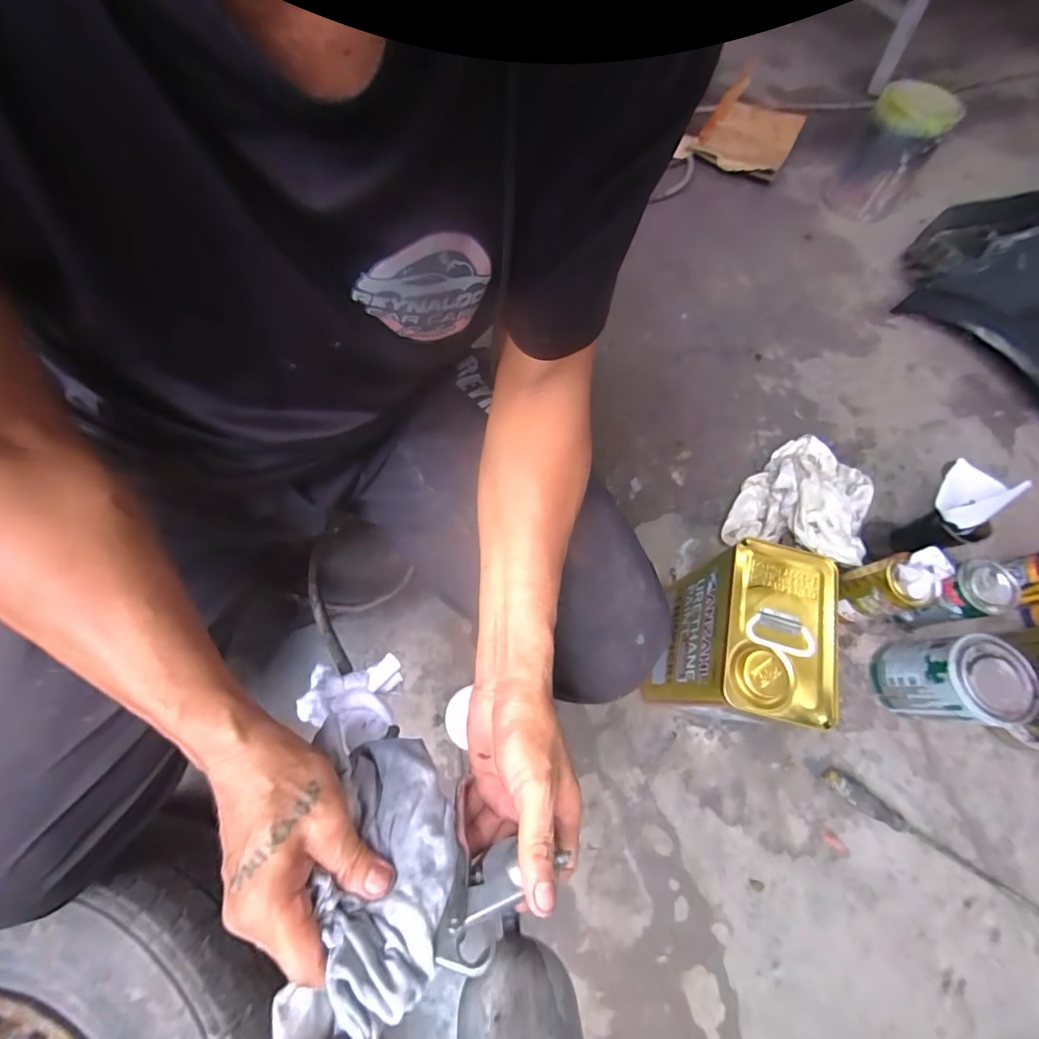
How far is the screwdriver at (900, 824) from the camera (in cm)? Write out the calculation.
Edges: (822, 768), (1038, 917)
Physical size parallel to the image plane ≈ 34.3 cm
Apparent size = √((1038 − 822)² + (917 − 768)²) = 262 px
Focal length ≈ 460 px
Distance from the camera = focal length × physical size / apparent size = 460 × 34.3 / 262 = 60.2 cm
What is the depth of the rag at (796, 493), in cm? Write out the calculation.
Edges: (721, 527), (866, 554)
Physical size parallel to the image plane ≈ 24.3 cm
Apparent size = √((866 − 721)² + (554 − 527)²) = 147 px
Distance from the camera = focal length × physical size / apparent size = 460 × 24.3 / 147 = 76.0 cm
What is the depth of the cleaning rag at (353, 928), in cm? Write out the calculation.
Edges: (418, 739), (332, 1038)
Physical size parallel to the image plane ≈ 19.1 cm
Apparent size = √((418 − 332)² + (1038 − 739)²) = 311 px
Distance from the camera = focal length × physical size / apparent size = 460 × 19.1 / 311 = 28.3 cm
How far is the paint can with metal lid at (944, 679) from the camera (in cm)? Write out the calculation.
Edges: (870, 677), (1038, 677)
Physical size parallel to the image plane ≈ 22.8 cm
Apparent size = 1038 − 870 = 168 px
Distance from the camera = focal length × physical size / apparent size = 460 × 22.8 / 168 = 62.4 cm
